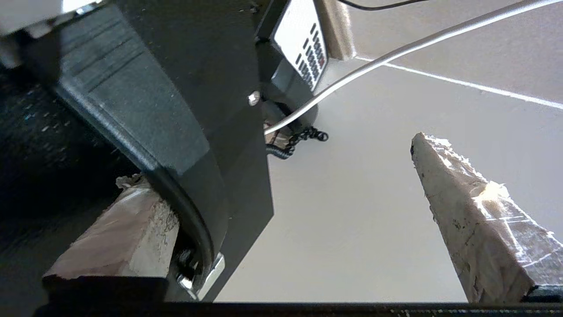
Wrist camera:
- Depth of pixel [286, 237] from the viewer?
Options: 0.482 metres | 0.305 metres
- 0.482 metres
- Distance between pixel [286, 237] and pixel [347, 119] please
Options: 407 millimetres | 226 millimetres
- 226 millimetres
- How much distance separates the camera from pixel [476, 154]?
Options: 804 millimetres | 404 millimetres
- 404 millimetres
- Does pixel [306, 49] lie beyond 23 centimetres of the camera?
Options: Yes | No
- Yes
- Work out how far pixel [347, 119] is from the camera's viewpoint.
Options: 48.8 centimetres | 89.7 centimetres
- 48.8 centimetres
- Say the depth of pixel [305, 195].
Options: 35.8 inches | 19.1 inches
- 19.1 inches
